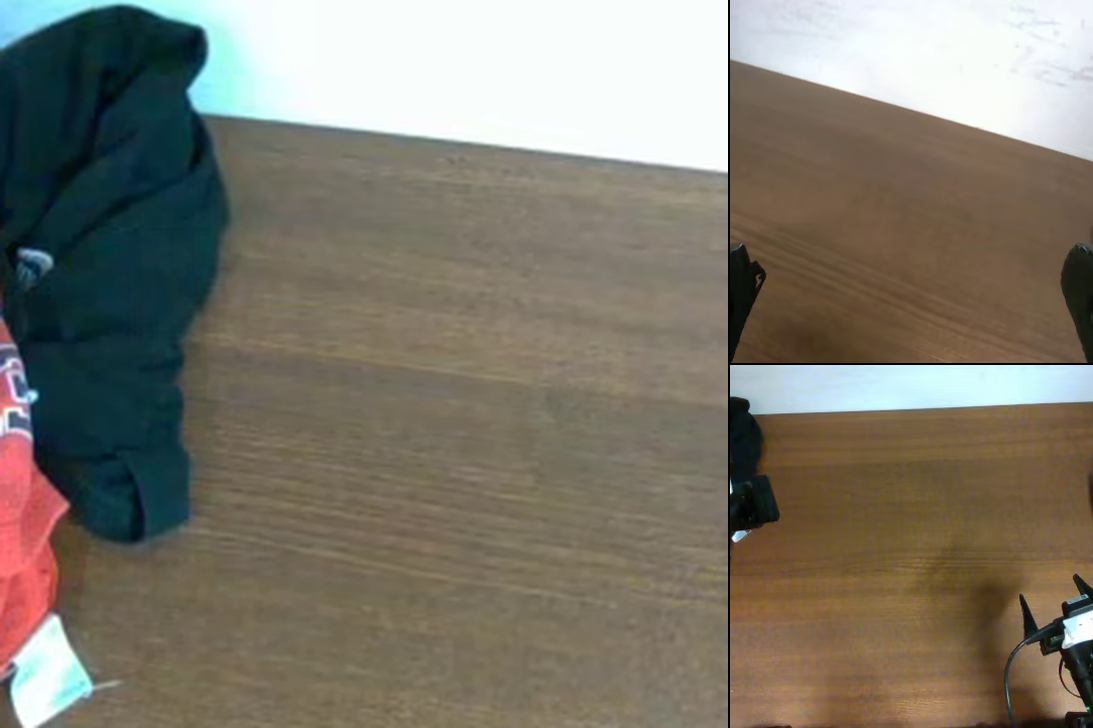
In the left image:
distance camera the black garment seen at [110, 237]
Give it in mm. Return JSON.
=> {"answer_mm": 413}
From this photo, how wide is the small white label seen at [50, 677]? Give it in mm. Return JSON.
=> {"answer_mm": 30}
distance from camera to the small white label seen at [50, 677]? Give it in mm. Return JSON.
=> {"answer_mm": 371}
